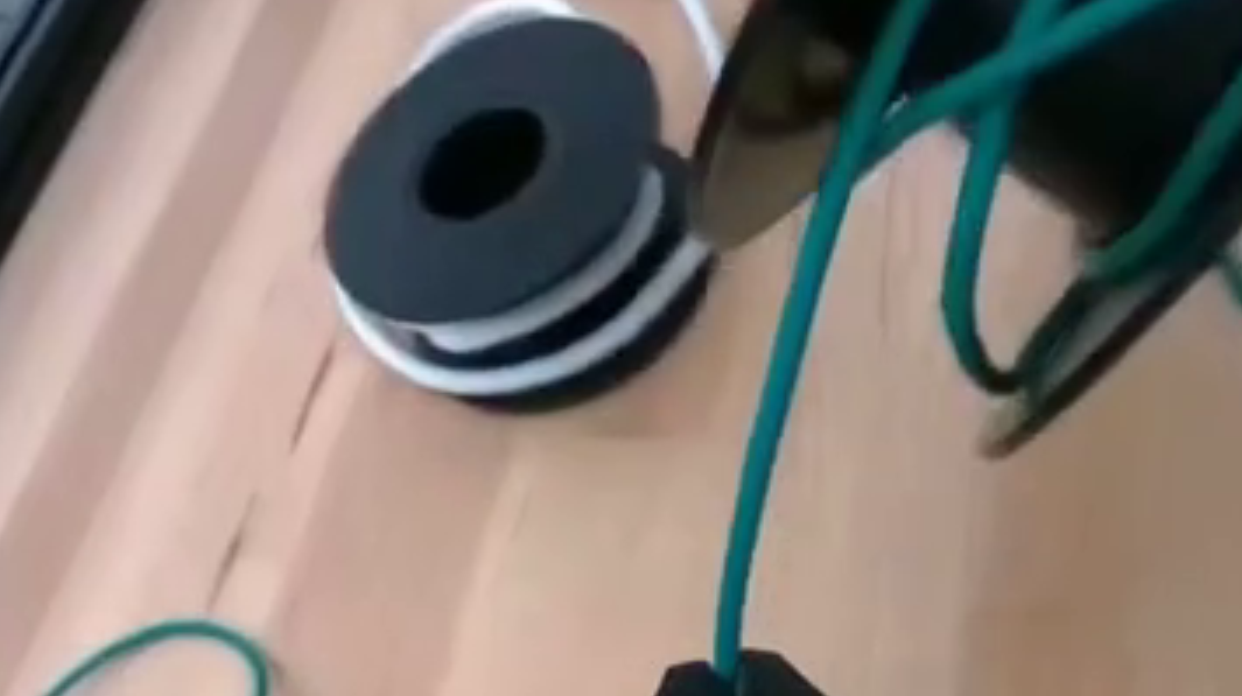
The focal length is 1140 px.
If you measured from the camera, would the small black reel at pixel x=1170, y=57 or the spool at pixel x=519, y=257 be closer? small black reel
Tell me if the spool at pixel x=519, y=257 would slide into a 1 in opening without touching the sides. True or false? false
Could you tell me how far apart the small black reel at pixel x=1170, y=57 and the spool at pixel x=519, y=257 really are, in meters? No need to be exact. 0.12
